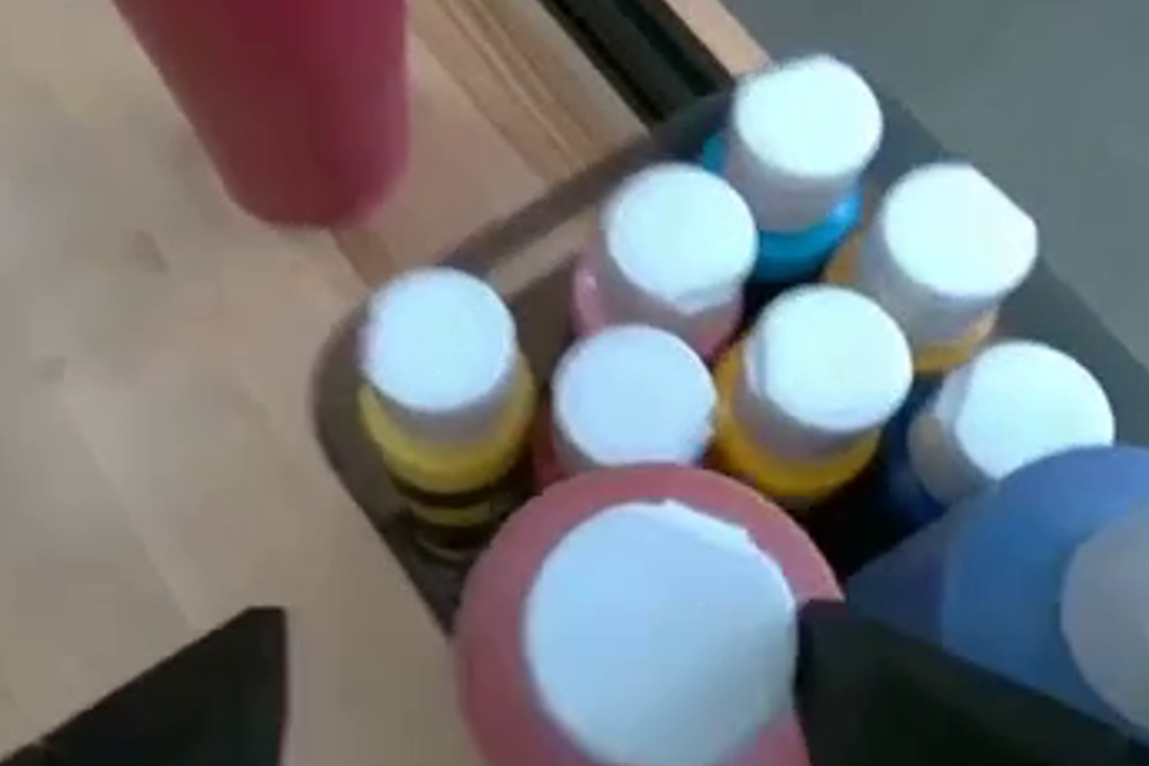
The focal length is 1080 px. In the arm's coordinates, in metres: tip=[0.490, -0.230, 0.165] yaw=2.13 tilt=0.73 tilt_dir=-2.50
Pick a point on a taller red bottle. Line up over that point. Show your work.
Taller red bottle: pixel (654, 657)
Where the gripper would land: (563, 645)
Gap right in the image ≈ 0.009 m
Gap up in the image ≈ -0.001 m
Image right, in the arm's axes = (cos(yaw), sin(yaw)) = (cos(2.13), sin(2.13)) = (-0.531, 0.848)
Image up, in the arm's axes = (-sin(yaw), cos(yaw)) = (-0.848, -0.531)
Move = gap right · image right + gap up · image up = 0.009 · (-0.531, 0.848) + (-0.001) · (-0.848, -0.531) = (-0.004, 0.008) m
Target = tip + move = (0.490, -0.230) + (-0.004, 0.008) = (0.486, -0.222) m
Length of the move = √((-0.004)² + 0.008²) = 0.009 m
Lined up before moving (within 0.02 m)? 0.009 < 0.02, so yes
